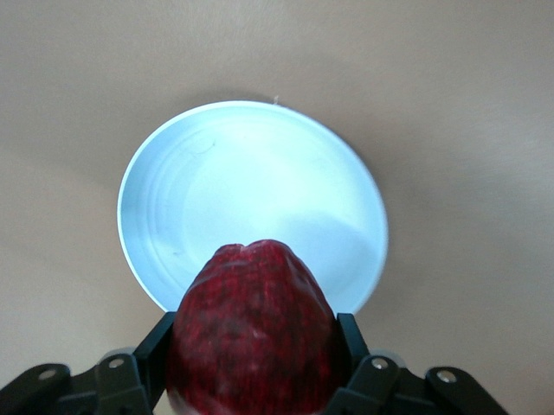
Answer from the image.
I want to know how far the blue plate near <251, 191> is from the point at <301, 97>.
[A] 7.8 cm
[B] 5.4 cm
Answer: A
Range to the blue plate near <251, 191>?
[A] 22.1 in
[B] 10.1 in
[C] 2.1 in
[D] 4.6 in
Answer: B
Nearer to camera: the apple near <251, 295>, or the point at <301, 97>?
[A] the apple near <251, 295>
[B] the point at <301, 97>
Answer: A
